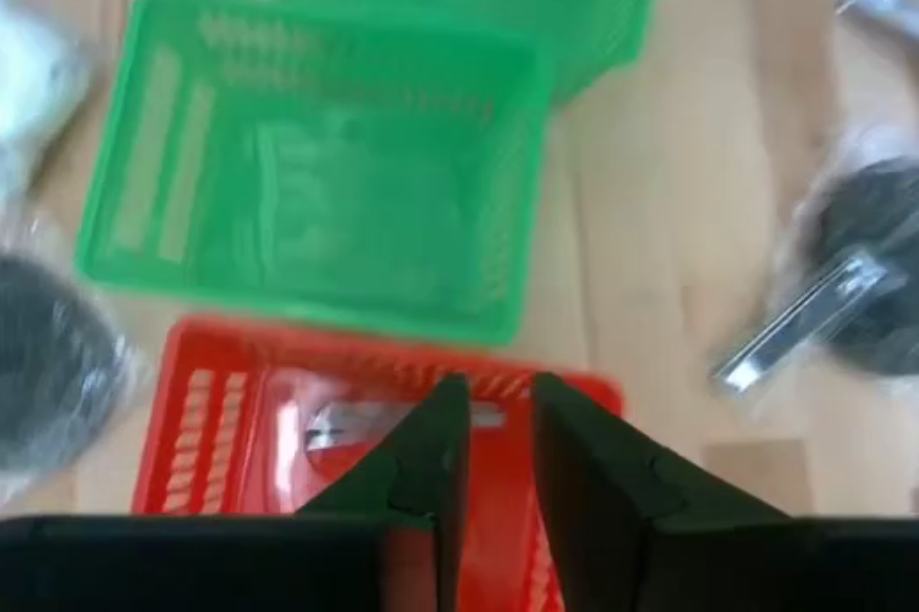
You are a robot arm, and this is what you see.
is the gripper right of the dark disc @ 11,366 yes
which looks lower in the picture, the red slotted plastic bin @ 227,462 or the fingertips In the picture, the red slotted plastic bin @ 227,462 appears lower than the fingertips.
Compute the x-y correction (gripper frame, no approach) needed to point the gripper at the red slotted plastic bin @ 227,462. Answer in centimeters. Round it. Go 10cm to the left and 9cm down.
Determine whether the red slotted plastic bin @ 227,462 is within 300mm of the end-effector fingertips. yes
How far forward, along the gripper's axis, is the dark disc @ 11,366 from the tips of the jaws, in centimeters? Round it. The dark disc @ 11,366 is 11cm ahead.
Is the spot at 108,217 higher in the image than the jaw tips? Yes.
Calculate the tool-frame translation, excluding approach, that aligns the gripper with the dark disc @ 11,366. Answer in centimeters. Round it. You'd move 19cm to the left and 5cm down.
